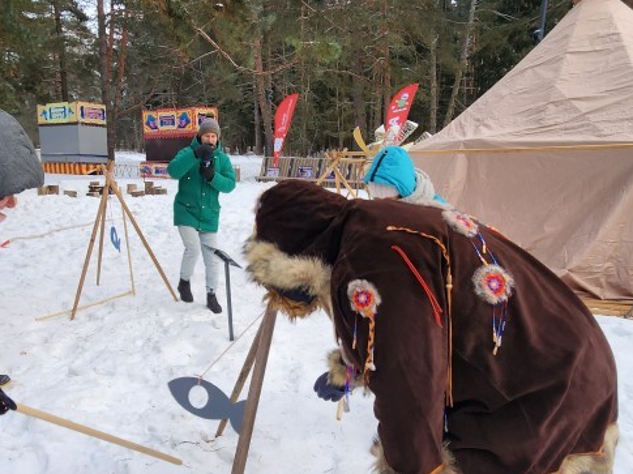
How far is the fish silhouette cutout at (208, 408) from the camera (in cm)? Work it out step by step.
Edge pixels: (167, 384), (244, 414)
True size ≈ 37.8 cm
Size in the image = sqrt((244 - 167)^2 + (414 - 384)^2) = 83 px
Focal length ≈ 540 px
Depth = focal length * true size / size in the image = 540 * 37.8 / 83 = 245.9 cm
